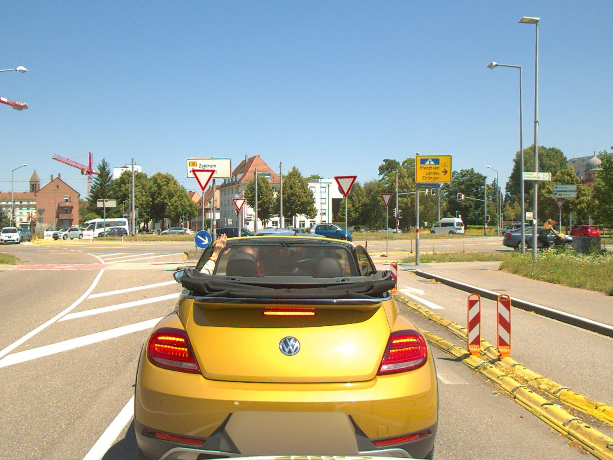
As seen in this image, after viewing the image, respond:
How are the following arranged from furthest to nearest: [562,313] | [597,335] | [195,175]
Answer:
[195,175]
[562,313]
[597,335]

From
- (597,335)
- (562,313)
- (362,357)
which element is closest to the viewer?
(362,357)

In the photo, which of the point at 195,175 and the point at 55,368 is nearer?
the point at 55,368

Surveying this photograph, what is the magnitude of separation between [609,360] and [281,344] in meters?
5.66

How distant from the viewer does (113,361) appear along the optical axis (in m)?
7.02

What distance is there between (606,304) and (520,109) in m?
23.4

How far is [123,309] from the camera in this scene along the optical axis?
38.8 ft

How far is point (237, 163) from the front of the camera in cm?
2554

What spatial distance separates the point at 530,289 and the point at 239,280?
11.9 m

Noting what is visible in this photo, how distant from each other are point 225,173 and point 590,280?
590 inches

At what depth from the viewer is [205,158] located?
82.9ft

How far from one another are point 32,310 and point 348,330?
1034cm

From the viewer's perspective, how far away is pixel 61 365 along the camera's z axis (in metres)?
6.90

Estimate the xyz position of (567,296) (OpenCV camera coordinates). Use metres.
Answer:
(5.46, 1.33, 13.10)

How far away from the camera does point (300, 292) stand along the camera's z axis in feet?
12.0

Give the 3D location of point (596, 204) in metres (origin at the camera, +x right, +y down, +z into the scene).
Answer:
(11.30, -0.97, 24.43)

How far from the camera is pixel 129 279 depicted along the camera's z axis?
18484mm

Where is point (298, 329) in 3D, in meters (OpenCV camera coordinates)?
(-0.05, 0.52, 3.40)

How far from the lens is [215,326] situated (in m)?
3.42

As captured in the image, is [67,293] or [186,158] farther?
[186,158]

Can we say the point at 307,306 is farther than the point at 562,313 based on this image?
No

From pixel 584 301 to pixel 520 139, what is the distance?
22.6 metres

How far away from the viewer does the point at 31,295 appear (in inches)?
587
